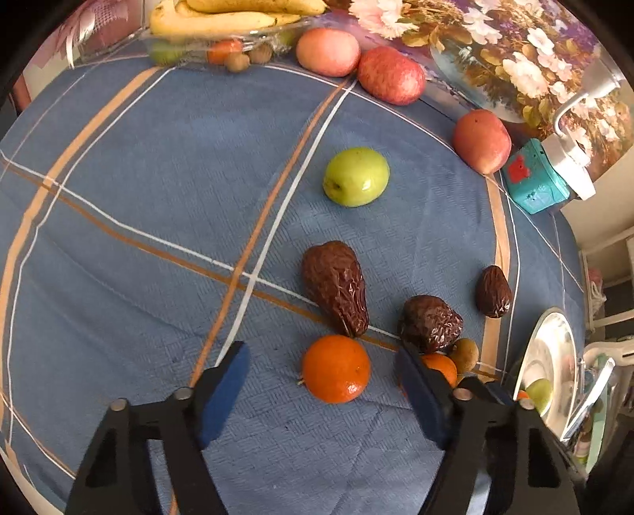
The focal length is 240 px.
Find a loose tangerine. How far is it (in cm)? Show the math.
Pixel: (336, 369)
Opposite edges: (301, 369), (371, 369)
Apparent span = 371 − 301 = 70 px
Actual span ≈ 3.5 cm
Distance from the camera = focal length × actual span / apparent span = 240 × 3.5 / 70 = 12.0 cm
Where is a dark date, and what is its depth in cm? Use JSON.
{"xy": [337, 287], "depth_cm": 12.1}
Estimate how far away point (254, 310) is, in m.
0.132
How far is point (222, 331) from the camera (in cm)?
12.4
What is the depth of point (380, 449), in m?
0.129
